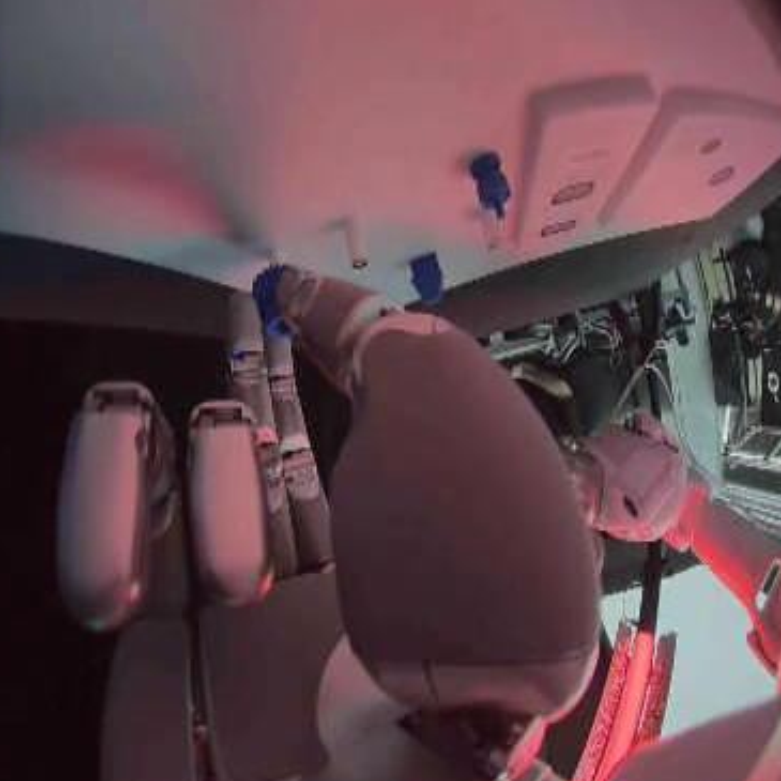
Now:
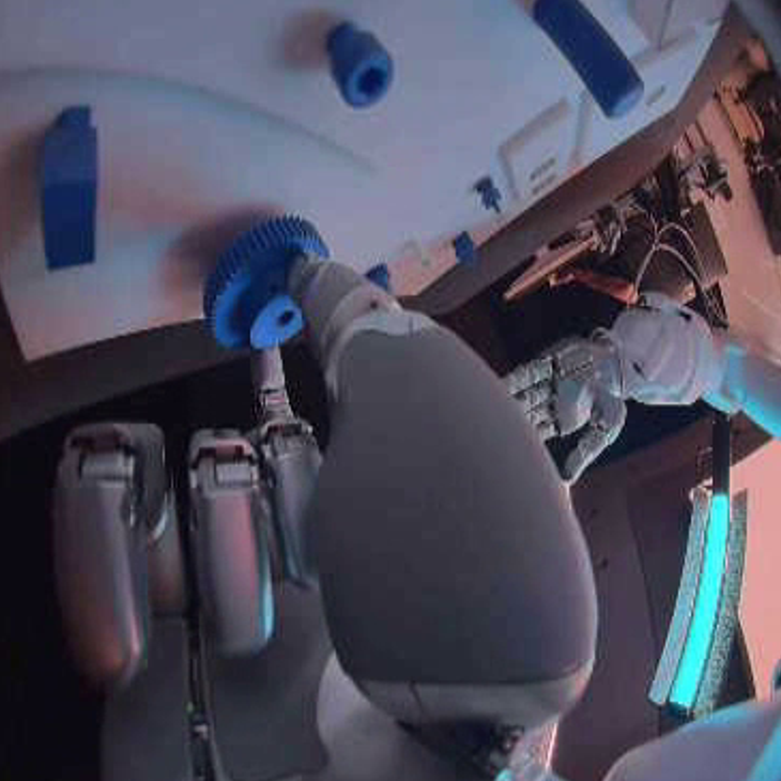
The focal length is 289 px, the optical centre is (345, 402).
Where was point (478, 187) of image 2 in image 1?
[472, 166]
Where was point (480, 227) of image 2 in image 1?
[457, 254]
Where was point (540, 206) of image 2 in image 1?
[531, 268]
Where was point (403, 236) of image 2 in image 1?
[330, 195]
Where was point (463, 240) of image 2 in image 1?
[428, 266]
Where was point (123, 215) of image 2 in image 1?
moved
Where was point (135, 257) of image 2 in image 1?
moved
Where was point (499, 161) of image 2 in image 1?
[521, 126]
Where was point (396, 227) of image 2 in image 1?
[317, 165]
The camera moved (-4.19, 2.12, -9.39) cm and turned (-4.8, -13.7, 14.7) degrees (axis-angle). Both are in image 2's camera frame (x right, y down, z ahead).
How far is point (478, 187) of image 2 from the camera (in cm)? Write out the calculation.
Match in image 1: (472, 166)
Lens distortion: too large to triangulate
Depth by eye ≈ 17.1 cm
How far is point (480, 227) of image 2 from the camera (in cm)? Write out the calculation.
Match in image 1: (457, 254)
Lens distortion: too large to triangulate
Depth by eye ≈ 25.3 cm
